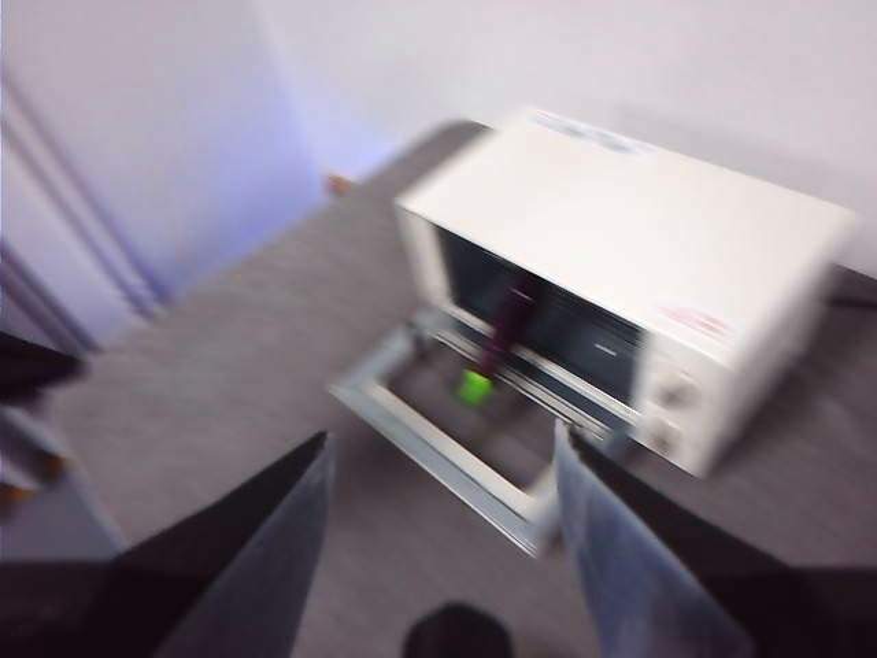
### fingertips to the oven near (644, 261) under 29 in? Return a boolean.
True

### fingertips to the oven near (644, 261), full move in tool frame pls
Right 6.4 in / down 2.5 in / forward 15.1 in

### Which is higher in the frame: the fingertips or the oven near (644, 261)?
The oven near (644, 261)

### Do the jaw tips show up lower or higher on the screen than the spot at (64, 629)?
Higher

